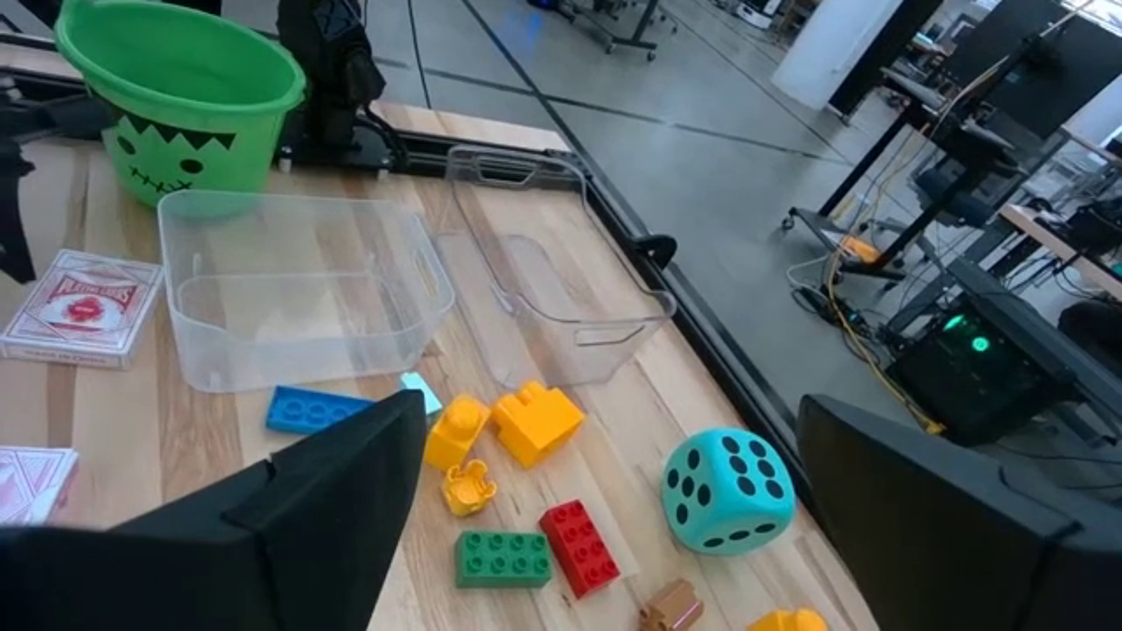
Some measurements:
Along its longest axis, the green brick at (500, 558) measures 6.5 cm.
